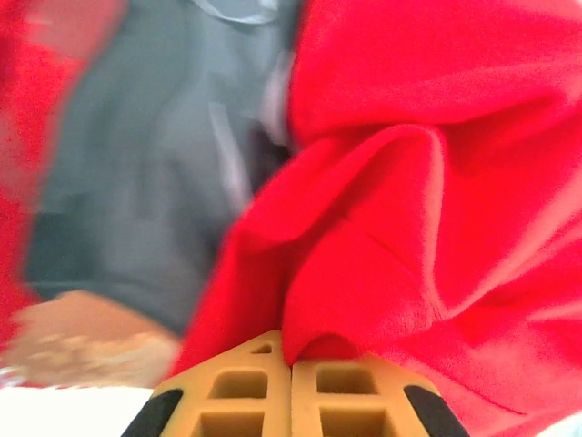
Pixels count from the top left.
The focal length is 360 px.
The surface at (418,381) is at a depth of 6 cm.
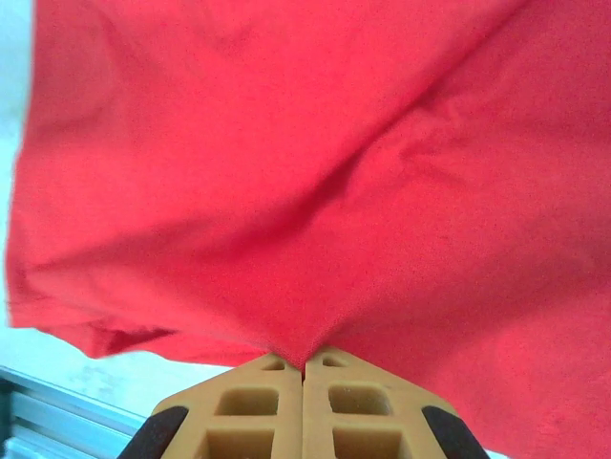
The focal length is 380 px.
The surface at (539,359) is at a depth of 17 cm.
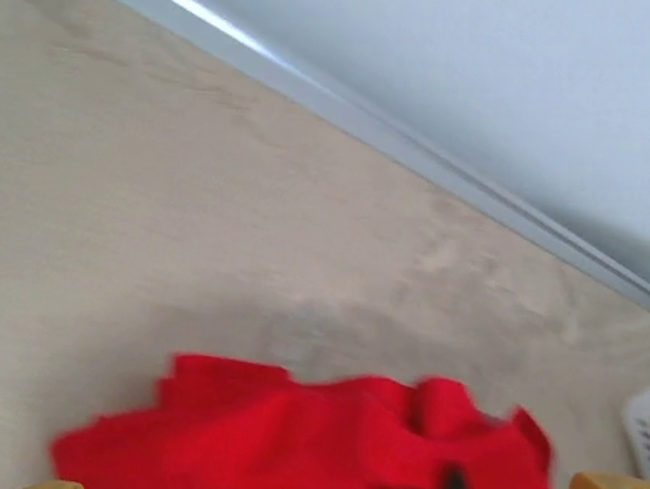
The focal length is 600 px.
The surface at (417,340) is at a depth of 36 cm.
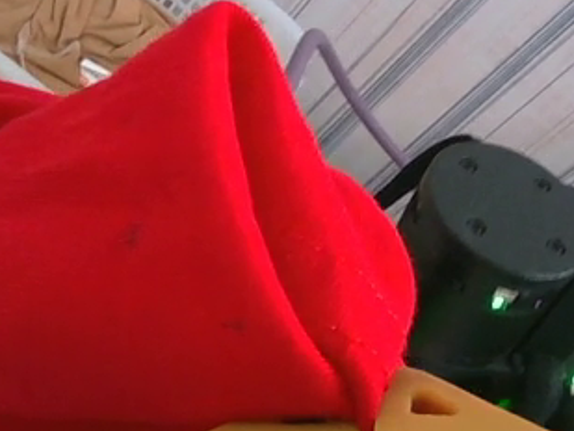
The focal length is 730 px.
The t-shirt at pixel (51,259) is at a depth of 8 cm.
